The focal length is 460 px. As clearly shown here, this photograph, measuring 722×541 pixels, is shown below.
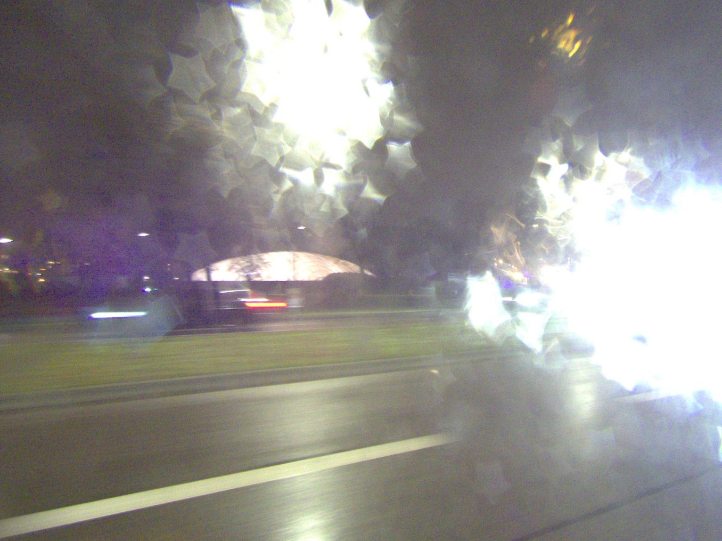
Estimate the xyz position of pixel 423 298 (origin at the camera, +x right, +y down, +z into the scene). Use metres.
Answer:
(4.67, 2.04, 34.08)

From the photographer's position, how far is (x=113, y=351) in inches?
317

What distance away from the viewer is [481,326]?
11683 mm

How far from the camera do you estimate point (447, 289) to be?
36065 mm

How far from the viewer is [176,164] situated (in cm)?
2178

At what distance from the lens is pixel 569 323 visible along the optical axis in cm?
1257

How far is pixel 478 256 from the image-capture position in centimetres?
4072

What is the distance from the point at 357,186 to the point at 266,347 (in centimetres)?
7309

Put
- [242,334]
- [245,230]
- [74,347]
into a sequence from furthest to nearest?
1. [245,230]
2. [242,334]
3. [74,347]

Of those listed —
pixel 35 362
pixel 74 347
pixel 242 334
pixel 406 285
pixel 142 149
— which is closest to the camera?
pixel 35 362

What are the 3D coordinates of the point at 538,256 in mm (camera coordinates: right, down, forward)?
(13699, -1019, 34590)

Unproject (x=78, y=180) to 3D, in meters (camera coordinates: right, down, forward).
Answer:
(-11.72, -3.62, 20.53)

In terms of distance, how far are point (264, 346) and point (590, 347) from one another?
21.4ft

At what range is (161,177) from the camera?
22672 mm

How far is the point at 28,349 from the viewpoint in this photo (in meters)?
8.26

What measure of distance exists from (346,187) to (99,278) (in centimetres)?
3875

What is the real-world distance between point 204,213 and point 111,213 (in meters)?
3.97

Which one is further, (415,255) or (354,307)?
(415,255)

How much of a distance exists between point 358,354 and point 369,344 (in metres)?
0.82

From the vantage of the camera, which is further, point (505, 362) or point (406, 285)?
point (406, 285)

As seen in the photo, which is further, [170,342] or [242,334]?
[242,334]

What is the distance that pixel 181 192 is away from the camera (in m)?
20.4

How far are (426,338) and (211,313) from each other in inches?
308
